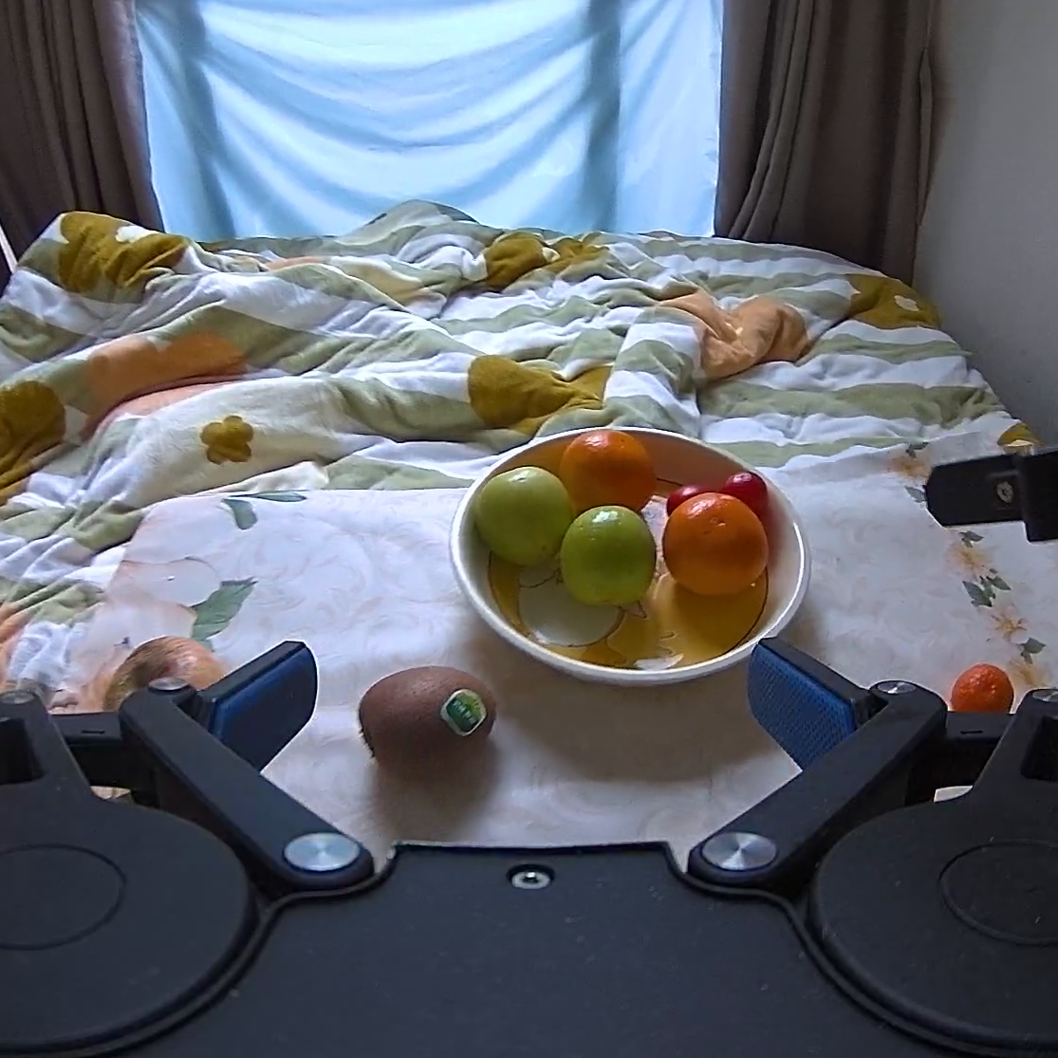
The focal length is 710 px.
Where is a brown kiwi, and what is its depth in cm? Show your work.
Pixel: (429, 714)
Edges: (360, 732), (494, 698)
Span in the image = sqrt((494 - 360)^2 + (732 - 698)^2) = 138 px
Actual span: about 6.2 cm
Depth = focal length * actual span / span in the image = 710 * 6.2 / 138 = 31.9 cm
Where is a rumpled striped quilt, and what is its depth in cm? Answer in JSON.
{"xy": [361, 357], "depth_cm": 92.5}
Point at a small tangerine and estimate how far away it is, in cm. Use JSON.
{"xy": [982, 686], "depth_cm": 29.8}
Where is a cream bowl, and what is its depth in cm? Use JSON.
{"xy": [792, 575], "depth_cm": 36.3}
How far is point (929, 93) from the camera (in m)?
1.077
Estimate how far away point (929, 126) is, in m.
1.122
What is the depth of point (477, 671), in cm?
35.6
